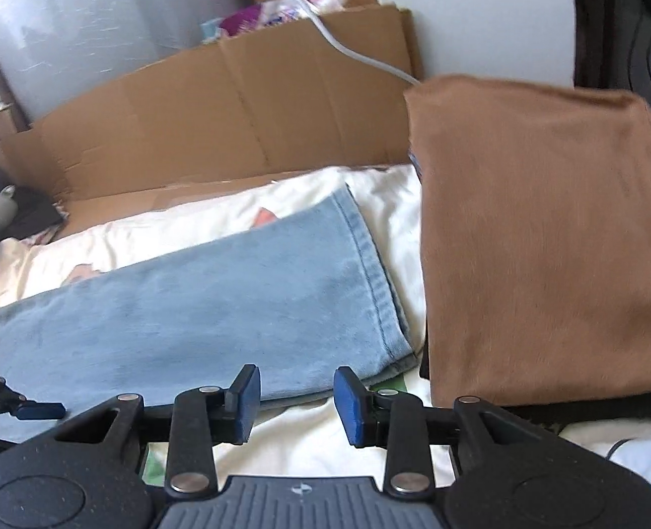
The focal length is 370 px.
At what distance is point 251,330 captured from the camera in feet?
1.06

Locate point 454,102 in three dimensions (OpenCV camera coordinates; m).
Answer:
(0.118, -0.147, 0.306)

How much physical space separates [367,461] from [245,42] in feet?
1.47

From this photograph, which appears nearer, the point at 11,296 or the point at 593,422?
the point at 593,422

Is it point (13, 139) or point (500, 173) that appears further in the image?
point (13, 139)

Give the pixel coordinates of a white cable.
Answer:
[333,40]

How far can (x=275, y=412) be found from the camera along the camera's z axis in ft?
0.87

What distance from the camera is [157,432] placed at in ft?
0.26

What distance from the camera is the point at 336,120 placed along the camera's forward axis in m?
0.44

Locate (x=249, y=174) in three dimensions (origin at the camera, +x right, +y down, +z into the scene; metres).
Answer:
(-0.110, -0.133, 0.542)

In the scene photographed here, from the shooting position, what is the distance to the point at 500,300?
210 mm

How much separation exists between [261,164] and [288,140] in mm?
62

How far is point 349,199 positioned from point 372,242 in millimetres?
57

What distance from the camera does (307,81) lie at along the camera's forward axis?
0.41 m

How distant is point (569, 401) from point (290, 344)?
0.716 feet

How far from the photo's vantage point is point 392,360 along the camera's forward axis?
26.7 cm

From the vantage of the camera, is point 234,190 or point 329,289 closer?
point 329,289

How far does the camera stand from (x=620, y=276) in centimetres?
18.8
